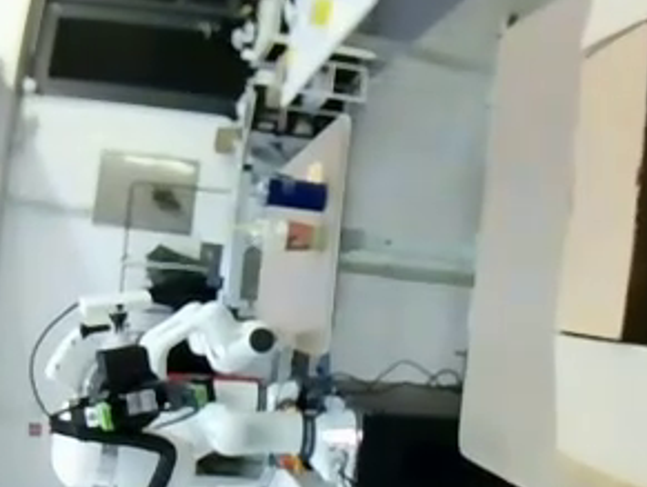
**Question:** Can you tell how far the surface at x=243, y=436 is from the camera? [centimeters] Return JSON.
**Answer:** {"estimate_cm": 192}

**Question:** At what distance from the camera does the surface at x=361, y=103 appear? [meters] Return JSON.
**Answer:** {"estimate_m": 4.70}

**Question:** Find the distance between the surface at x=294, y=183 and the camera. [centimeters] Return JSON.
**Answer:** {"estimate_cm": 197}

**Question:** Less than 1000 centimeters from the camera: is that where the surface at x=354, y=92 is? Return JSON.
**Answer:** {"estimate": true}

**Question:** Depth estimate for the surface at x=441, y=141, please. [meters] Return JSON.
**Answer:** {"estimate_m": 3.44}

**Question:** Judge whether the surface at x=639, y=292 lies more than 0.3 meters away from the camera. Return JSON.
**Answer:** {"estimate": true}

